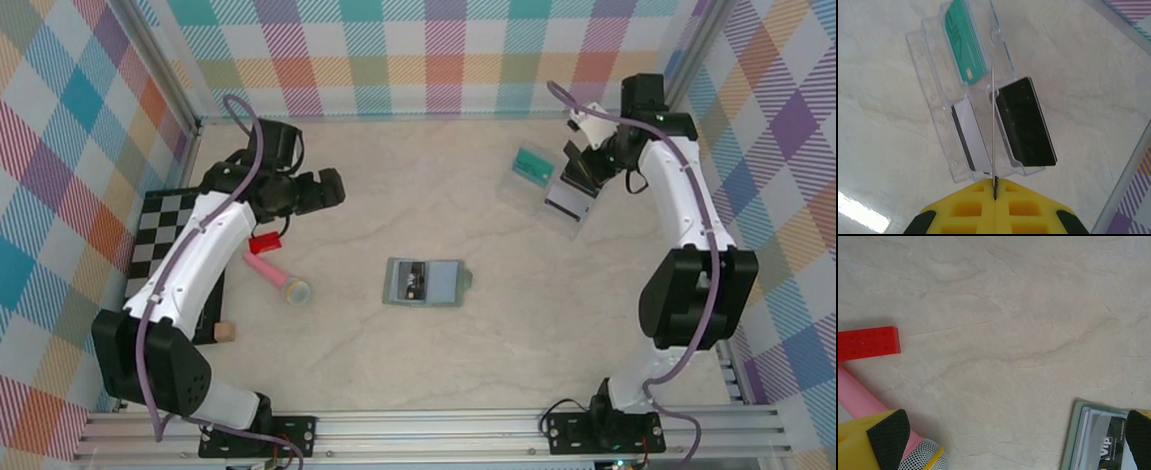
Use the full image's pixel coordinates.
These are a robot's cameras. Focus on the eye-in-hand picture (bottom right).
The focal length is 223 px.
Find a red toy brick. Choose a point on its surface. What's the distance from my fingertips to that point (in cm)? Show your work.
Where the fingertips would meet: pixel (1017, 422), depth ≈ 9.3 cm
Red toy brick: pixel (867, 343), depth ≈ 23.9 cm
Forward = object depth − fingertip depth = 23.9 − 9.3 = 14.6 cm
Right of the fingertips ≈ -16.3 cm
Down from the fingertips ≈ -3.0 cm
Distance = √(forward² + right² + down²) = √(14.6² + (-16.3)² + (-3.0)²) = 22.1 cm
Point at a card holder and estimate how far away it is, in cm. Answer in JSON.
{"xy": [1086, 451], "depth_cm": 29.4}
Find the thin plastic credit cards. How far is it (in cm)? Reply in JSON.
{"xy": [1109, 442], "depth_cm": 30.0}
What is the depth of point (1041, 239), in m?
0.314
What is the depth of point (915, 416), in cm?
26.2
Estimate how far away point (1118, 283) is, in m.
0.337
